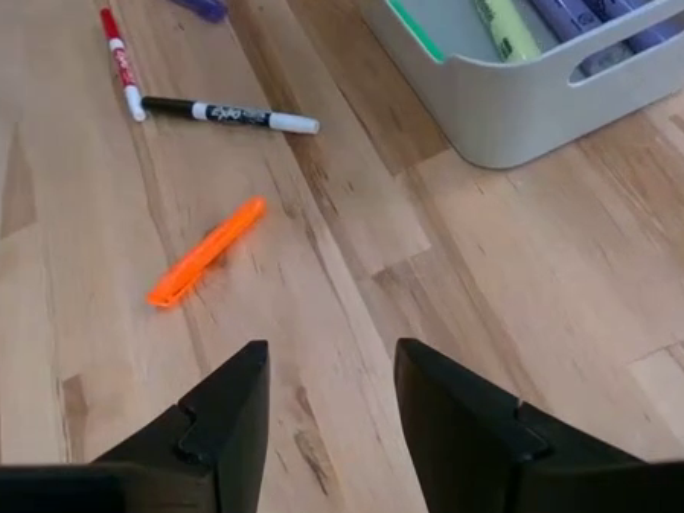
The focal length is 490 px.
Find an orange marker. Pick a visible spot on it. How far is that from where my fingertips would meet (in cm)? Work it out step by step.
Where the fingertips would meet: at (337, 358), depth ≈ 10.9 cm
Orange marker: at (185, 273), depth ≈ 28.0 cm
Forward = object depth - fingertip depth = 28.0 - 10.9 = 17.1 cm
Right of the fingertips ≈ -7.0 cm
Down from the fingertips ≈ -1.9 cm
Straight-line distance = √(forward² + right² + down²) = √(17.1² + (-7.0)² + (-1.9)²) = 18.6 cm
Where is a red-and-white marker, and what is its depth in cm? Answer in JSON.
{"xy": [110, 28], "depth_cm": 39.7}
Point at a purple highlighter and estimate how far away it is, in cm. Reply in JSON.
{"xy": [564, 25], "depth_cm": 26.3}
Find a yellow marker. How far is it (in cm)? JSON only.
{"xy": [514, 38], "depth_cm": 26.7}
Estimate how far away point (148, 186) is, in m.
0.329
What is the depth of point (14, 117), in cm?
40.5
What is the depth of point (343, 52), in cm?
32.7
